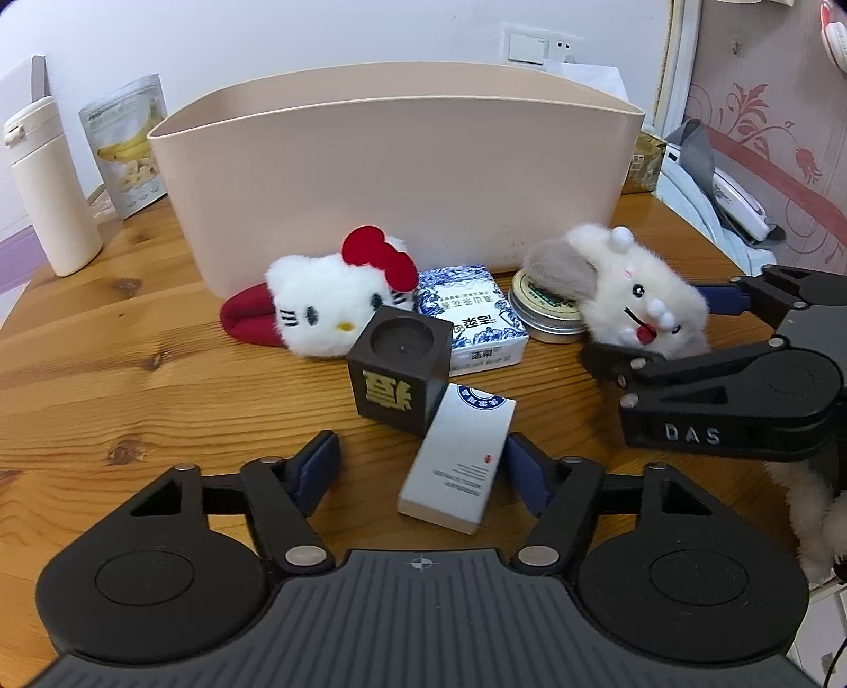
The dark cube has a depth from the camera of 14 cm.
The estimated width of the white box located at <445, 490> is 3 cm.
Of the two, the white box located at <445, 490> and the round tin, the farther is the round tin.
